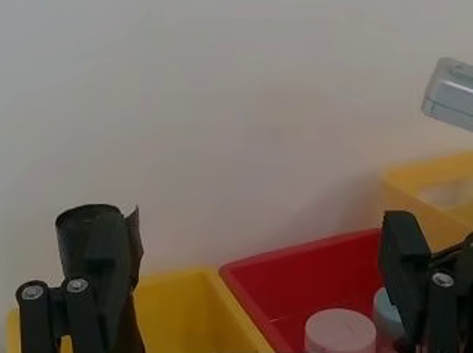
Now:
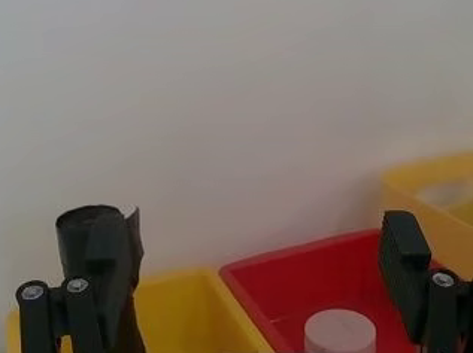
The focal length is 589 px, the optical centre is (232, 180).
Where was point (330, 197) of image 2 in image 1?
[330, 196]
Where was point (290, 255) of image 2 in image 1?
[289, 255]
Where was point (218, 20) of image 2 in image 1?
[218, 18]
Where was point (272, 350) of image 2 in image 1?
[272, 350]
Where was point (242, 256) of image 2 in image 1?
[242, 256]
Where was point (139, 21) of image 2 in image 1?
[139, 20]
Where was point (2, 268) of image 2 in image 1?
[1, 268]
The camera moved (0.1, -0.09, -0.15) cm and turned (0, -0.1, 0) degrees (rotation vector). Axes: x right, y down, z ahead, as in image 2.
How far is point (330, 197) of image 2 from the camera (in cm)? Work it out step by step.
Same point in image 1: (330, 196)
Lens distortion: small
With the camera's turn undone = (330, 196) rotated by (0, 0.1, 0) degrees = (331, 196)
Shift in x = 331 − 330 = 1 px, too small to triangulate
Estimated depth ≈ 61.7 cm
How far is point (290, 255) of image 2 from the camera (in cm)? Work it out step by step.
Same point in image 1: (289, 255)
Lens distortion: small
With the camera's turn undone = (289, 255) rotated by (0, 0.1, 0) degrees = (290, 255)
Shift in x = 290 − 290 = 0 px, too small to triangulate
Estimated depth ≈ 56.8 cm
